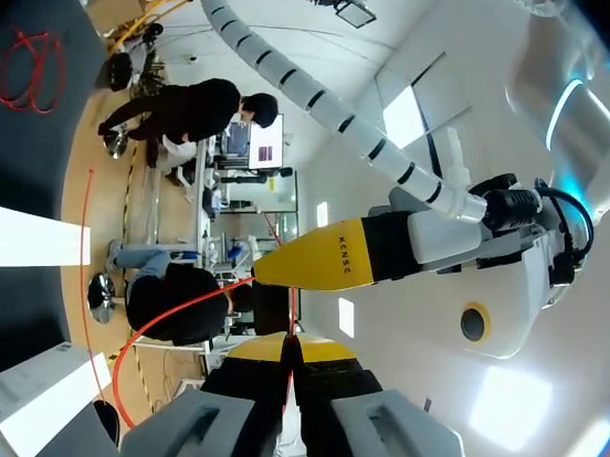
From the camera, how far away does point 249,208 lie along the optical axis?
217.17 inches

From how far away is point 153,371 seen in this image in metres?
1.687

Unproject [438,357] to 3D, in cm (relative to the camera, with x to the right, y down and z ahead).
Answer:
(118.8, 111.2, 157.1)

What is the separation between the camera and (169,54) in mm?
1667

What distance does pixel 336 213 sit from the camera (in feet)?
13.775

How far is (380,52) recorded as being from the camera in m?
2.012

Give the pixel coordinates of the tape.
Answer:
(158, 318)

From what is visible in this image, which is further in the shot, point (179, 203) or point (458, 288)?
point (179, 203)

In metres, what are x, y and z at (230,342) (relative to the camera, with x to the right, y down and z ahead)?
(-1.519, 2.366, 4.230)

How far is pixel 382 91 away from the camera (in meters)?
2.397

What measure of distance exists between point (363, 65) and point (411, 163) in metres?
3.058

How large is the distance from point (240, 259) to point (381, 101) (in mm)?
2895

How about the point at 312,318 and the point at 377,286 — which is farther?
the point at 312,318

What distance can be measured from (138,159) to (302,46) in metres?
2.068

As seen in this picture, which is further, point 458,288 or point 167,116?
point 458,288

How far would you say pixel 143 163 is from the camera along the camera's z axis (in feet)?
6.133

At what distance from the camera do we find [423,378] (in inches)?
66.36

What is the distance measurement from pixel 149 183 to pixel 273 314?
1877 millimetres
